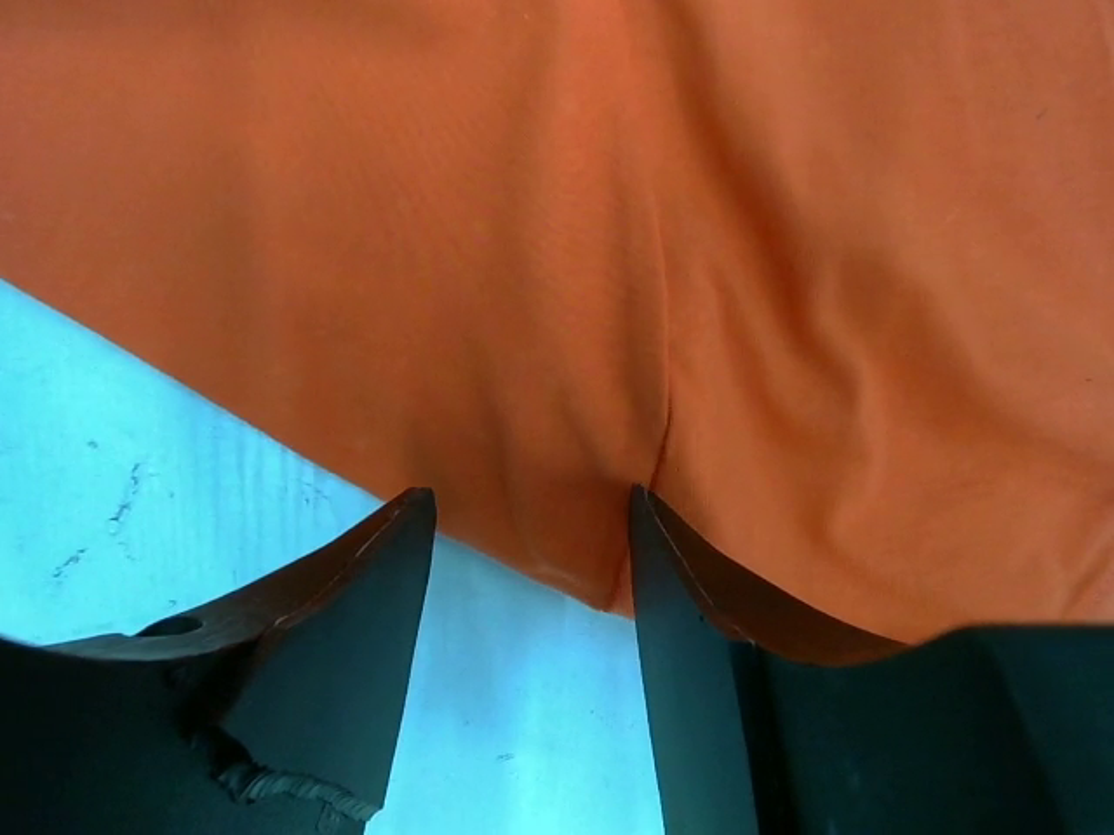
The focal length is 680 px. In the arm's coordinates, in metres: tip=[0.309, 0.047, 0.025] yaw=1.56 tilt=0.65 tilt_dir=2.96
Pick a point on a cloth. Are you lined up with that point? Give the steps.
Cloth: pixel (756, 260)
Where the gripper would land if it went straight down: (525, 489)
Offset right in the picture ~ 0.051 m
Offset up in the picture ~ 0.052 m
Picture right, in the arm's axes = (cos(yaw), sin(yaw)) = (cos(1.56), sin(1.56)) = (0.011, 1.000)
Picture up, in the arm's axes = (-sin(yaw), cos(yaw)) = (-1.000, 0.011)
Move = offset right * picture right + offset up * picture up = 0.051 * (0.011, 1.000) + 0.052 * (-1.000, 0.011) = (-0.051, 0.052) m
Target = tip + move = (0.309, 0.047) + (-0.051, 0.052) = (0.258, 0.099) m
Distance to move = sqrt((-0.051)**2 + 0.052**2) = 0.073 m
Lined up (within 0.02 m)? 0.073 >= 0.02, so no
